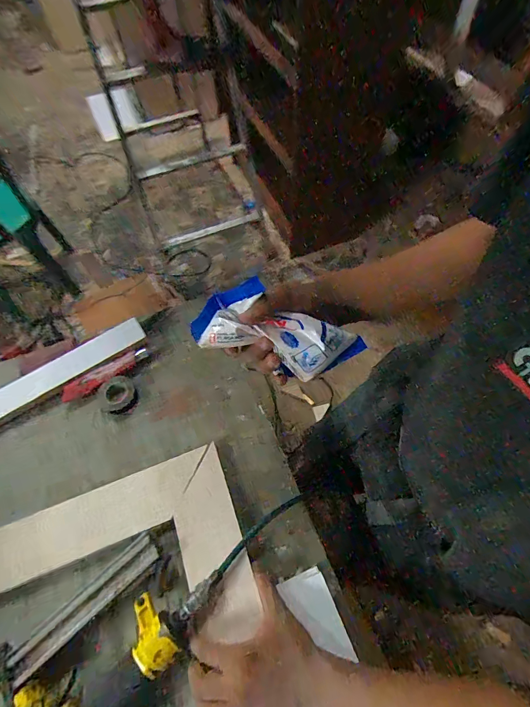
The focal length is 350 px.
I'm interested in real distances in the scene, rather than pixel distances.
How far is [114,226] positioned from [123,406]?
292 millimetres

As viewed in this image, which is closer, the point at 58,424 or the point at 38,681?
the point at 38,681

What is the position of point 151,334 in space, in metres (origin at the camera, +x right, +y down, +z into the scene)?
(-0.201, -0.033, 0.625)

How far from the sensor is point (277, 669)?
375mm

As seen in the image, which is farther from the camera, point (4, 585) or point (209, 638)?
point (4, 585)

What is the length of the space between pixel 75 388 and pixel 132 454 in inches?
6.01

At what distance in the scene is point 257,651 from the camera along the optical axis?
387 millimetres

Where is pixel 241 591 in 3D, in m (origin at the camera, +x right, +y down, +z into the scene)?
(-0.028, 0.284, 0.423)

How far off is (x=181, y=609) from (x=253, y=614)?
0.084 metres

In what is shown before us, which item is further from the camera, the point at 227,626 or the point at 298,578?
the point at 298,578

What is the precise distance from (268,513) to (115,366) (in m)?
0.342

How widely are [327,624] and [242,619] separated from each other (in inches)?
3.83

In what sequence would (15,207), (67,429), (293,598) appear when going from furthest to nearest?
(67,429) > (15,207) > (293,598)

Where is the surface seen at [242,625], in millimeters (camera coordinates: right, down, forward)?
(-26, 309, 403)

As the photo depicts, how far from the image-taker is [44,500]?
49.9cm

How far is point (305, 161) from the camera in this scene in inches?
13.66

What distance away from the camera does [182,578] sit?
1.423ft

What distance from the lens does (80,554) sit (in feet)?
1.526

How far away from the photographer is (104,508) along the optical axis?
49.1 centimetres

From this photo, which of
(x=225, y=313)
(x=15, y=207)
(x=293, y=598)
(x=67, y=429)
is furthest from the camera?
(x=67, y=429)

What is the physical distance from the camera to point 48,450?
541 mm

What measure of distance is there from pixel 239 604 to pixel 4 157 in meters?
0.587

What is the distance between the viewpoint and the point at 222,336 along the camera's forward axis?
0.363 meters
